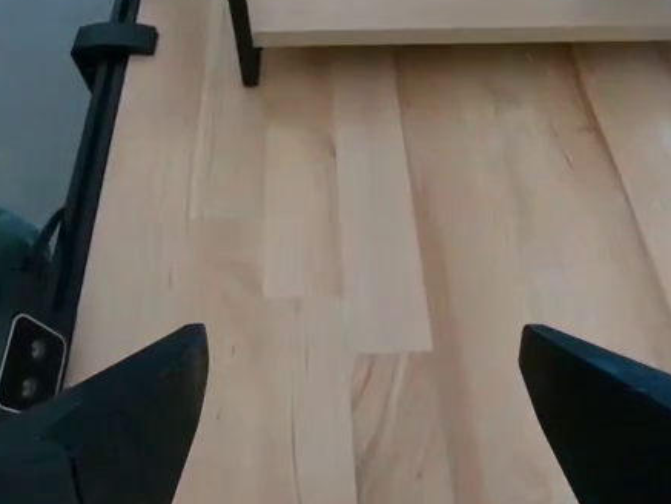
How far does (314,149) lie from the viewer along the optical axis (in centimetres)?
33.1

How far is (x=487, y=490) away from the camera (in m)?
0.236

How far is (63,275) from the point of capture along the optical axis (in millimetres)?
282

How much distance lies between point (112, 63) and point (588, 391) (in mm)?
384

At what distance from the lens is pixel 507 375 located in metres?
0.263

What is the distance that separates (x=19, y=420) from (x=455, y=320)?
23.9 cm

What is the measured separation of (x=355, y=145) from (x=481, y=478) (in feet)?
0.693

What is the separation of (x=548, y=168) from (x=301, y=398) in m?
0.217

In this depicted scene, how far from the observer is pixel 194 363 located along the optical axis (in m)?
0.094

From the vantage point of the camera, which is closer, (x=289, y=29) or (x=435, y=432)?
(x=435, y=432)

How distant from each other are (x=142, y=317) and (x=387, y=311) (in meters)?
0.136

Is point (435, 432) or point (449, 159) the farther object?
point (449, 159)

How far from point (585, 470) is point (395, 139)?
0.275m

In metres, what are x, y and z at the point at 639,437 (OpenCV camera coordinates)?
(0.045, 0.027, 0.074)

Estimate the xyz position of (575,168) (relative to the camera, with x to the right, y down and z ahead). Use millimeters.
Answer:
(157, -55, 329)

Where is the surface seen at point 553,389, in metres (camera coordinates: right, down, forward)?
(0.041, 0.026, 0.095)

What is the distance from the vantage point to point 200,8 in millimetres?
396

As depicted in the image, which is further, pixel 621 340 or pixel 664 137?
pixel 664 137

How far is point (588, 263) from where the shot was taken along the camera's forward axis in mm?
296

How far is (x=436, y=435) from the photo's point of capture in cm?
24.7

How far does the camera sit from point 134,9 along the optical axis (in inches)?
15.45

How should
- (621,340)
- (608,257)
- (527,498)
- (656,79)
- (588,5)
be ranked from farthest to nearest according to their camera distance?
(656,79) > (588,5) > (608,257) > (621,340) > (527,498)

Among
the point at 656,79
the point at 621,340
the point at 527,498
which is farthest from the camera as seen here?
the point at 656,79
